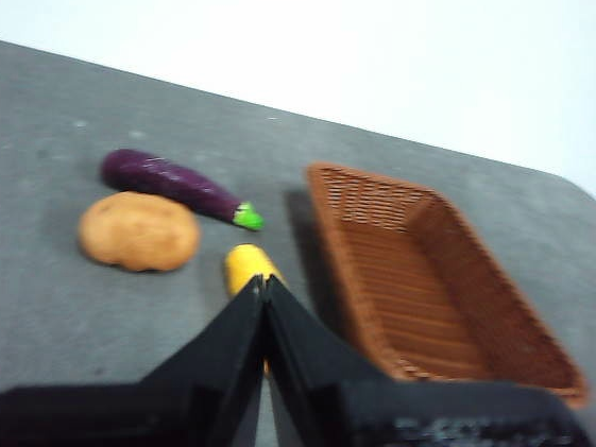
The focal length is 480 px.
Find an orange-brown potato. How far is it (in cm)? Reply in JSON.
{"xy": [132, 229], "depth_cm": 36.8}
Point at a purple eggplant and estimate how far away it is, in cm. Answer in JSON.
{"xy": [130, 170], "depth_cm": 46.8}
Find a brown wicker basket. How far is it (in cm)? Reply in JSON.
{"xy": [433, 309], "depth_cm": 48.8}
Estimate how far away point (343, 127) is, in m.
0.853
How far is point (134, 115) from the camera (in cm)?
62.7
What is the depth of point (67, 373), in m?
0.303
